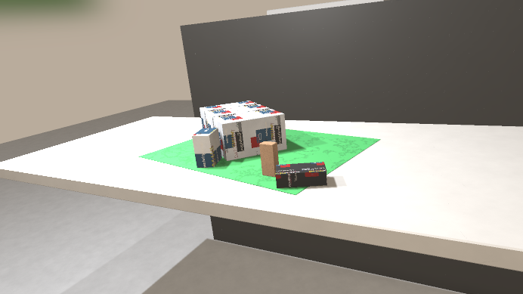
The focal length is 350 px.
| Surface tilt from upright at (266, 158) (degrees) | 0 |
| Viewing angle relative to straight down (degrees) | 74 |
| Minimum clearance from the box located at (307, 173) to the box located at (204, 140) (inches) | 6 |
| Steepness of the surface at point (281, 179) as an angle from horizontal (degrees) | 90 |
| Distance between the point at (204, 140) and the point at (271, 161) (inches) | 6 |
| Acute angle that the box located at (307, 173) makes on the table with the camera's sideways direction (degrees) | 4 |
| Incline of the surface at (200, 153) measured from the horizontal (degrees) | 90 |
